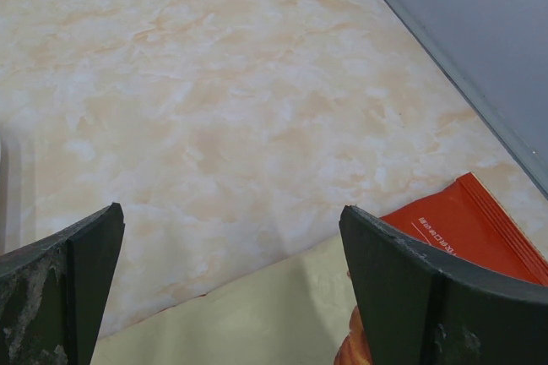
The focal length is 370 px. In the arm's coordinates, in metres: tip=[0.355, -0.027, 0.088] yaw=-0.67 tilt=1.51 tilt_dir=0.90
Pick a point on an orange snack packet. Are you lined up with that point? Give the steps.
Orange snack packet: pixel (458, 220)
Where the gripper would land if lowered vertically: (235, 278)
Error right in the picture ≈ 0.131 m
Error up in the picture ≈ 0.027 m
Picture right, in the arm's axes = (cos(yaw), sin(yaw)) = (cos(-0.67), sin(-0.67)) = (0.784, -0.621)
Picture up, in the arm's axes = (-sin(yaw), cos(yaw)) = (0.621, 0.784)
Move = error right × picture right + error up × picture up = 0.131 × (0.784, -0.621) + 0.027 × (0.621, 0.784) = (0.119, -0.060) m
Goal = tip + move = (0.355, -0.027) + (0.119, -0.060) = (0.474, -0.087) m
Distance to move = √(0.119² + (-0.060)²) = 0.133 m
Lined up (within 0.02 m)? 0.133 ≥ 0.02, so no
